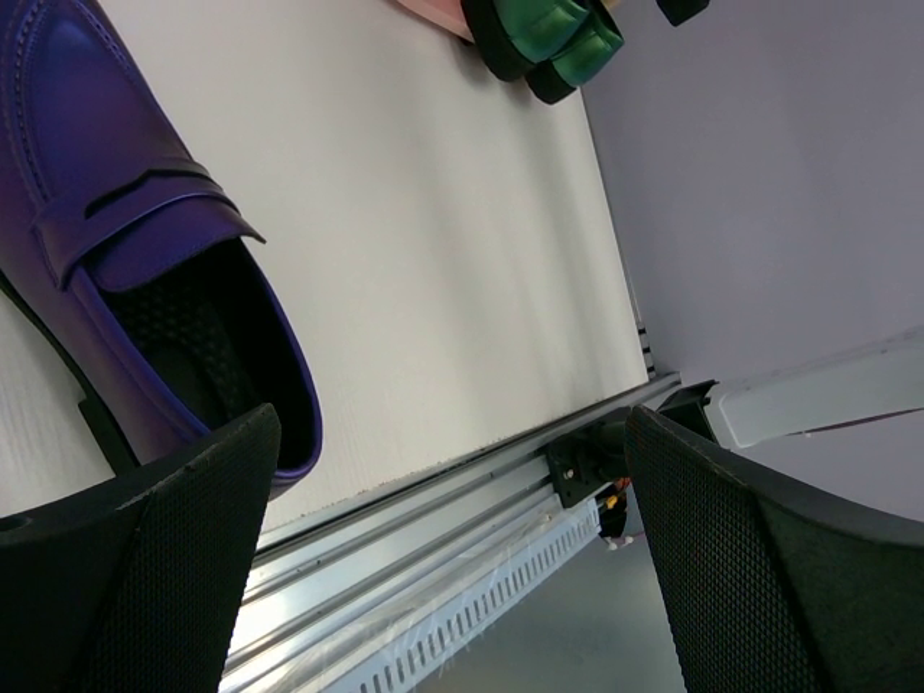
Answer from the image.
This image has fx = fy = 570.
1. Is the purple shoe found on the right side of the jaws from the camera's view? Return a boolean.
false
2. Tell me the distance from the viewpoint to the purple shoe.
I'd say 244 mm.
